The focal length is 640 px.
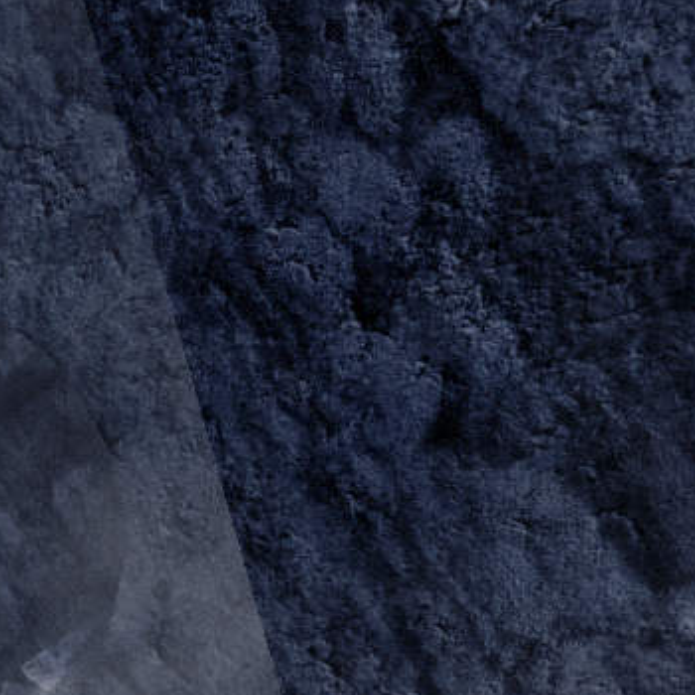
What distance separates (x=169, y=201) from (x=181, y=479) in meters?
0.66

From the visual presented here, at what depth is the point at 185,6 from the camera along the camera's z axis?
4.94ft

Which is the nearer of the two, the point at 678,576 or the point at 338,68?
the point at 678,576

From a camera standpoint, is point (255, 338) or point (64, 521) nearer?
point (255, 338)

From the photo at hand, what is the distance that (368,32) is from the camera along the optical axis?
56.1 inches

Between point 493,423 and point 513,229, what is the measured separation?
39 cm

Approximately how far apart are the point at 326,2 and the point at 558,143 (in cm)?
57

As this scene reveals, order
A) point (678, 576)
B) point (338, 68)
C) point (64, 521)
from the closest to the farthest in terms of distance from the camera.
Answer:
point (678, 576)
point (338, 68)
point (64, 521)

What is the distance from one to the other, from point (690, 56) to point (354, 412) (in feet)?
2.92

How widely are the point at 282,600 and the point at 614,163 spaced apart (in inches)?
44.7

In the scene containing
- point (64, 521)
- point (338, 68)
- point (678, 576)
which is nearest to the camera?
point (678, 576)

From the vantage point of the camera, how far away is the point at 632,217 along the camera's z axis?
1.32 m

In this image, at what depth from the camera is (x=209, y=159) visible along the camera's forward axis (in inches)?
58.6

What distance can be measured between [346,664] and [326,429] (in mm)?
543

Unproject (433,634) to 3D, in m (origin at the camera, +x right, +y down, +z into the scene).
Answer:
(0.18, 0.63, 1.36)

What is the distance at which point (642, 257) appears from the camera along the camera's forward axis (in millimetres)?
1313

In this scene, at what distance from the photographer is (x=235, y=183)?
1.47m

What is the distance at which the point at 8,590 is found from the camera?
96.0 inches

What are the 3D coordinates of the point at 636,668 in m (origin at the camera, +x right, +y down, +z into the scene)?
(0.57, 0.65, 1.29)

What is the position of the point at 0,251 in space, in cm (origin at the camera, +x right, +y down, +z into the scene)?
(-91, -25, 160)

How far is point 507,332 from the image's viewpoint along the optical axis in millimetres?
1354

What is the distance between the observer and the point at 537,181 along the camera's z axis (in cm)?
135
